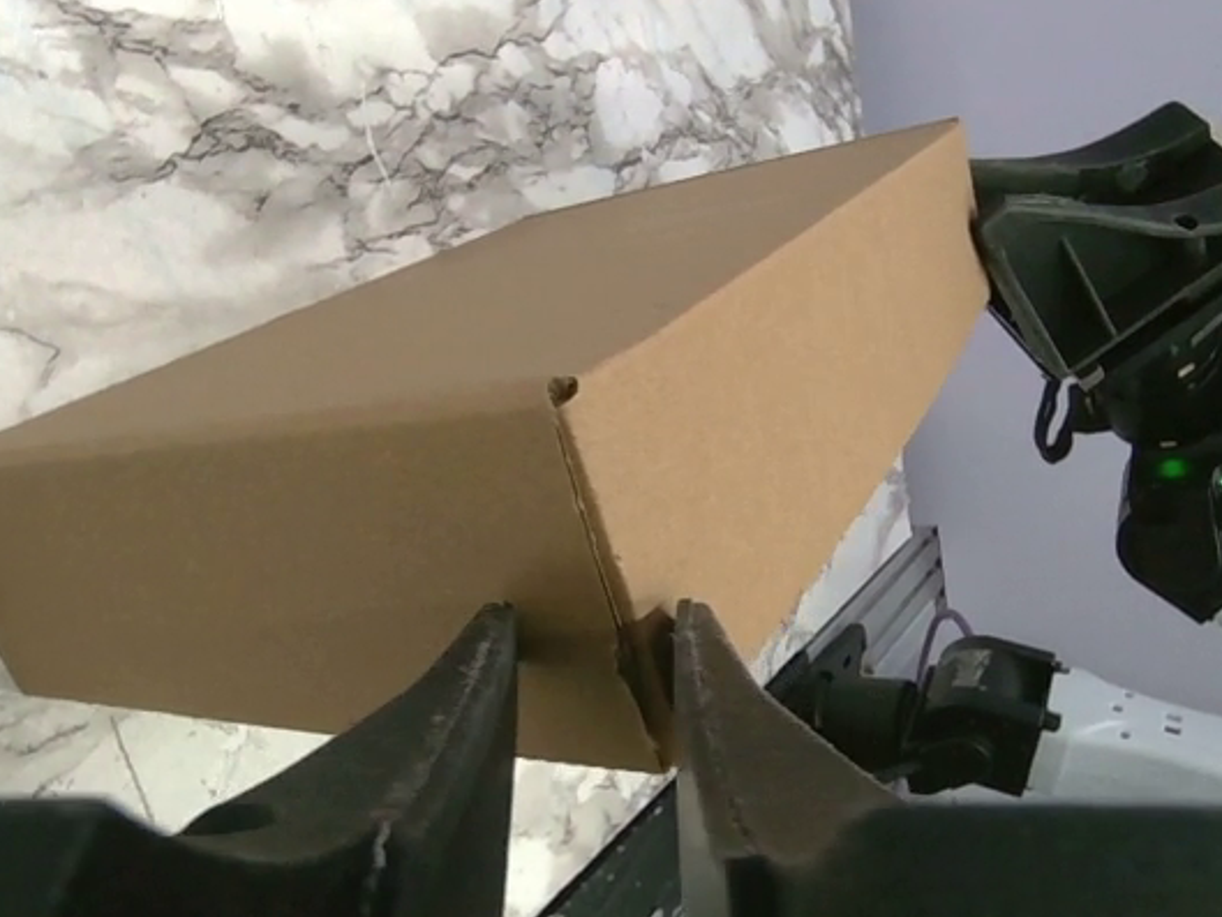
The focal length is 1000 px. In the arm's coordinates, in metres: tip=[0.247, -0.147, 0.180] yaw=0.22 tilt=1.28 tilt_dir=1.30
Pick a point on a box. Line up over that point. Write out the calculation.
Box: at (580, 426)
Spot straight below the gripper: (9, 628)
Error right in the image ≈ -0.020 m, ignoring height (the point only appears right of the landing spot because of the viewpoint)
Error up in the image ≈ 0.025 m
Image right, in the arm's axes = (cos(yaw), sin(yaw)) = (cos(0.22), sin(0.22)) = (0.976, 0.218)
Image up, in the arm's axes = (-sin(yaw), cos(yaw)) = (-0.218, 0.976)
Move = error right * image right + error up * image up = -0.020 * (0.976, 0.218) + 0.025 * (-0.218, 0.976) = (-0.025, 0.020) m
Goal = tip + move = (0.247, -0.147) + (-0.025, 0.020) = (0.222, -0.127) m
Length of the move = sqrt((-0.025)^2 + 0.020^2) = 0.032 m
Lined up before the move (within 0.02 m)? 0.032 >= 0.02, so no
